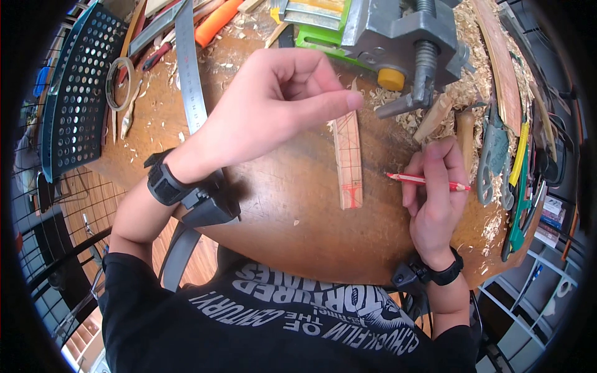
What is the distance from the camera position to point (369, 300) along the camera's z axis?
219mm

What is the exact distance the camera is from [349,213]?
0.697 feet

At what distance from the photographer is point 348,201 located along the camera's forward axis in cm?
19.6

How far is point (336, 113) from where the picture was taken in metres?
0.121

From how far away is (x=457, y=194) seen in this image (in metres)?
0.124

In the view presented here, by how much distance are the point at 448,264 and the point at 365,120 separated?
19.3 centimetres

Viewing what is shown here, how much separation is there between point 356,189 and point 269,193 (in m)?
0.093

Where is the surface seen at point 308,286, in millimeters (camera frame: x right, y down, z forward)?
(9, 153, 269)

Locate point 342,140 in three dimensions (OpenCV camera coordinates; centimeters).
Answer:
(4.0, -4.7, 18.2)

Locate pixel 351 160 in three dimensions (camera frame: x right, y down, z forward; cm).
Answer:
(4.9, -2.7, 18.6)

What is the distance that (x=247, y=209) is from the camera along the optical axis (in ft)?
0.695

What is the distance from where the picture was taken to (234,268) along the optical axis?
11.24 inches

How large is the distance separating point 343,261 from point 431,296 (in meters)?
0.187

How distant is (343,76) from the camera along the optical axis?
0.177 m

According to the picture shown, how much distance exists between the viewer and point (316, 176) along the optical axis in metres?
0.203
